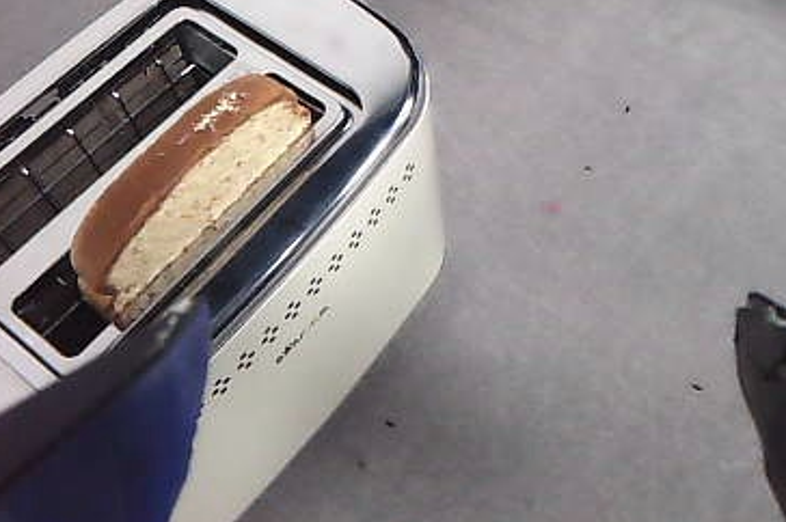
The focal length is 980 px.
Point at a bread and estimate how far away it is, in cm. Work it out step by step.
Pixel: (143, 234)
Opposite edges: (84, 295), (283, 84)
Size in pixels = sqrt((283 - 84)^2 + (295 - 84)^2) = 290 px
Actual size: about 10.2 cm
Depth = focal length * actual size / size in pixels = 980 * 10.2 / 290 = 34.5 cm
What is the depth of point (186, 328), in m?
0.12
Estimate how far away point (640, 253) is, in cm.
57.7
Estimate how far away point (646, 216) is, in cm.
59.1
